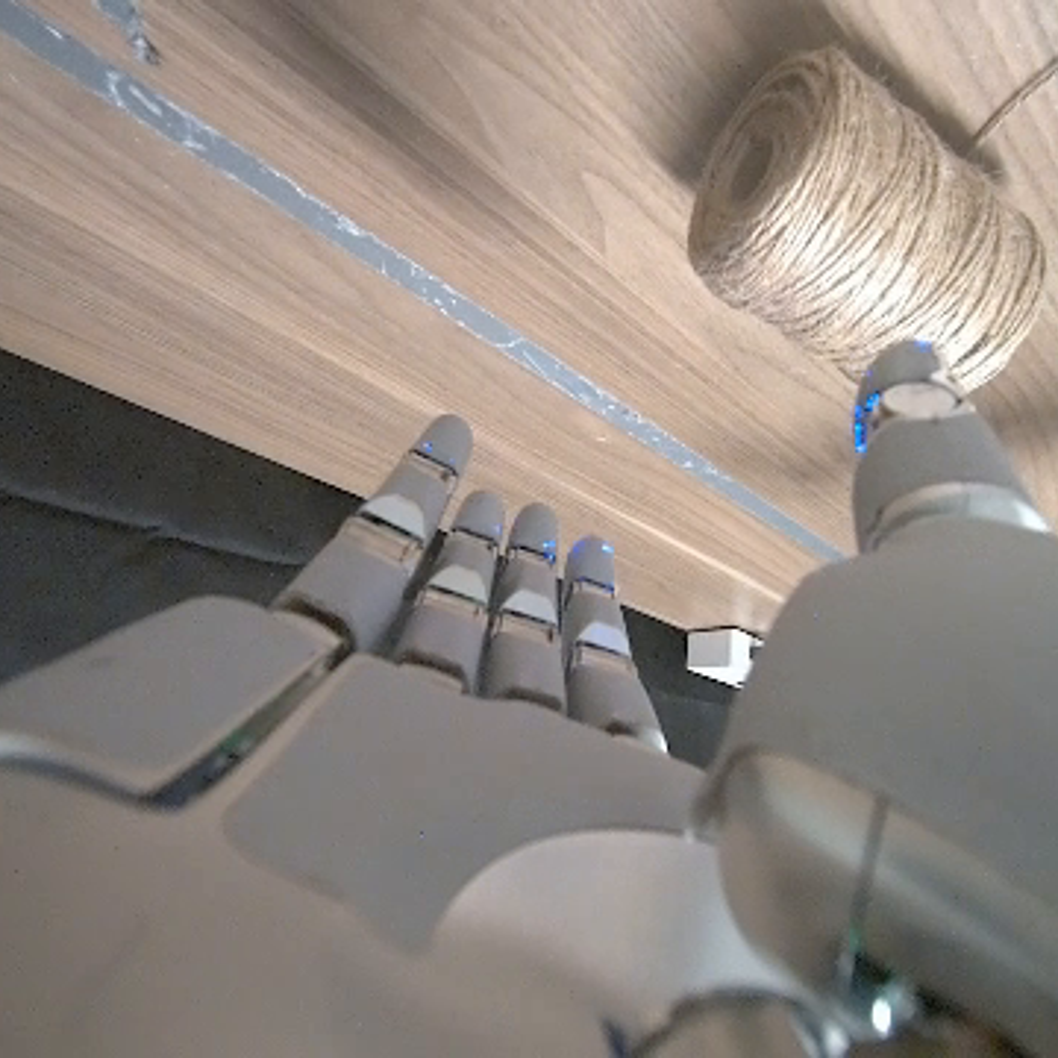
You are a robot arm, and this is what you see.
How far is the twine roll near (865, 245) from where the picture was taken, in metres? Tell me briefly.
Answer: The twine roll near (865, 245) has a depth from the camera of 0.185 metres.
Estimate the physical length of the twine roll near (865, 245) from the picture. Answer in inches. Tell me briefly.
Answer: Taking its longest dimension, the twine roll near (865, 245) measures about 4.5 inches.
